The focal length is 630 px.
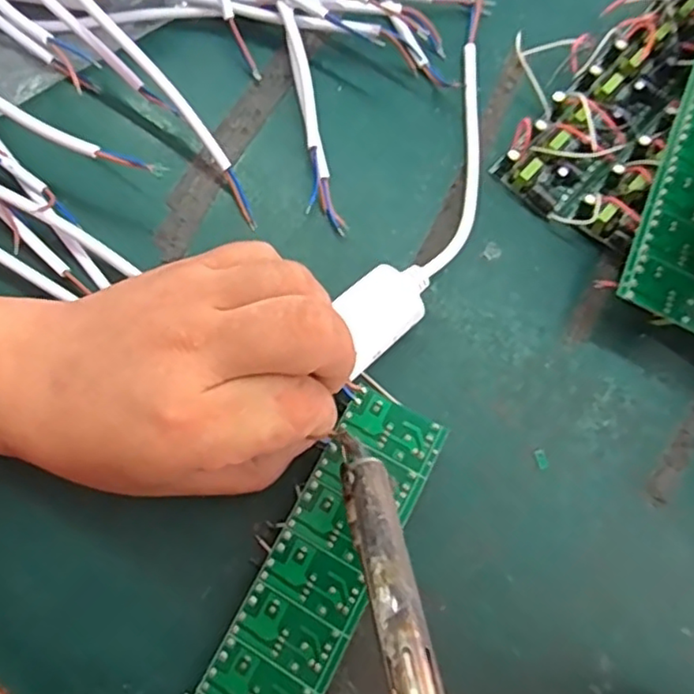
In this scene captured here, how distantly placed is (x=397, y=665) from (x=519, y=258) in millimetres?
180

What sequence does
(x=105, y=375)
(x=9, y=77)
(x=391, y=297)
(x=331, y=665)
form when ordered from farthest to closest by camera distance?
(x=9, y=77) → (x=391, y=297) → (x=331, y=665) → (x=105, y=375)

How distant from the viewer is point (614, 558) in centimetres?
26.5

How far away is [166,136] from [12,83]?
0.083 metres

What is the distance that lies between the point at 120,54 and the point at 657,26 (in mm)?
261

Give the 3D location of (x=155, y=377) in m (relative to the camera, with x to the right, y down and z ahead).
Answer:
(-0.059, 0.009, 0.189)

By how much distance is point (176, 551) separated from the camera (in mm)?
249

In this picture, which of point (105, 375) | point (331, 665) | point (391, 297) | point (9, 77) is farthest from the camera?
point (9, 77)

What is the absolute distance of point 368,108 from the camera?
30.0 centimetres

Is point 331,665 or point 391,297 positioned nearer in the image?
point 331,665

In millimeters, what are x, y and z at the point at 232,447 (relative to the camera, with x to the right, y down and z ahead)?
(-36, 30, 194)

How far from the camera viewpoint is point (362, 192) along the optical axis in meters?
0.289

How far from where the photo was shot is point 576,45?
0.975 feet

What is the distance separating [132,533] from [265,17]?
239 mm

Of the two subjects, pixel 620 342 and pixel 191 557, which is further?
pixel 620 342

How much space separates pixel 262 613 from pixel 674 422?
0.601 ft

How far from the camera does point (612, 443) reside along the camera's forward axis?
274mm

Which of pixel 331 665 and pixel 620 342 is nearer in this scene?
pixel 331 665

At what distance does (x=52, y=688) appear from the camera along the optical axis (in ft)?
0.781

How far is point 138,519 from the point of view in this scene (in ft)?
0.816

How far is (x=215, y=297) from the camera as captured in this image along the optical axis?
0.202 metres

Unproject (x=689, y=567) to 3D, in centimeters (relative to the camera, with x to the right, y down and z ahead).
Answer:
(13.1, 8.4, 26.7)

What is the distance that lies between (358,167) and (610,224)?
0.372ft
